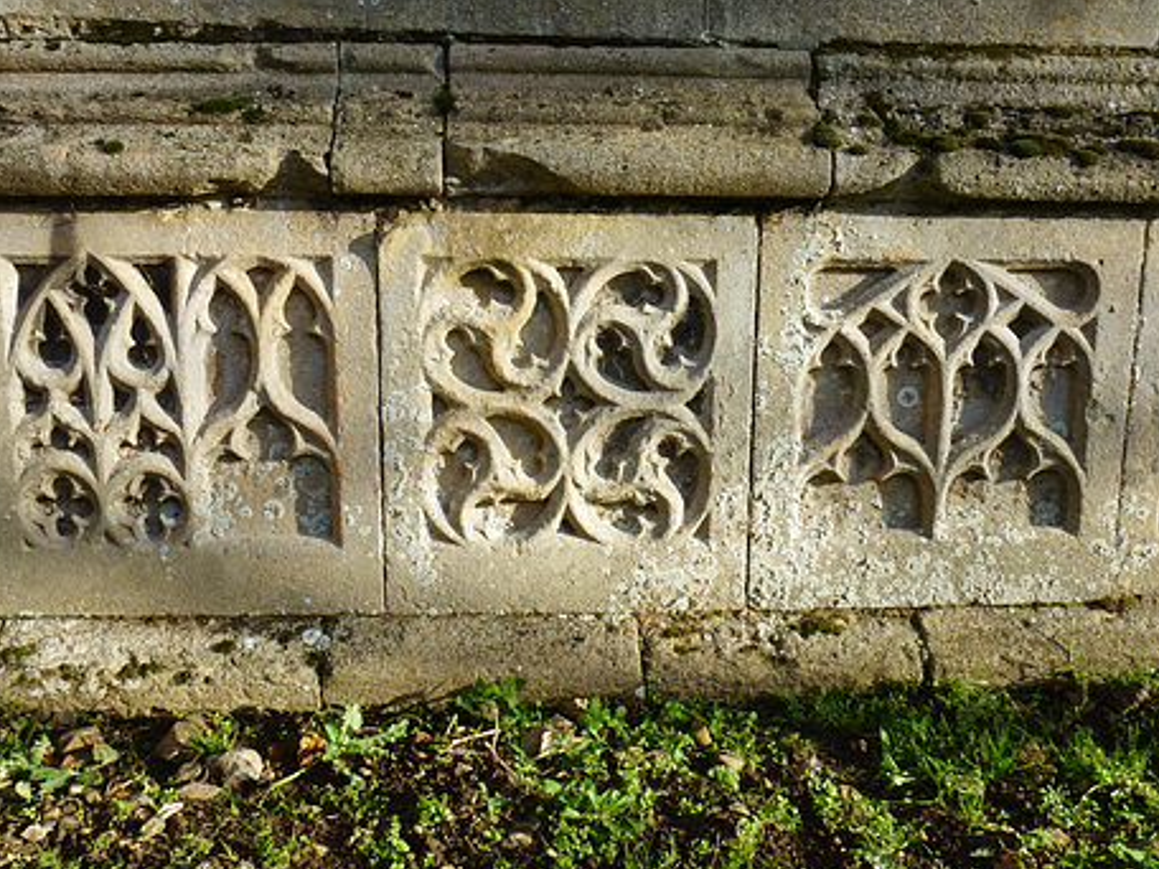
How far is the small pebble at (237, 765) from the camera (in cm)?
254.9
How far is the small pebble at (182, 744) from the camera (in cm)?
263.1
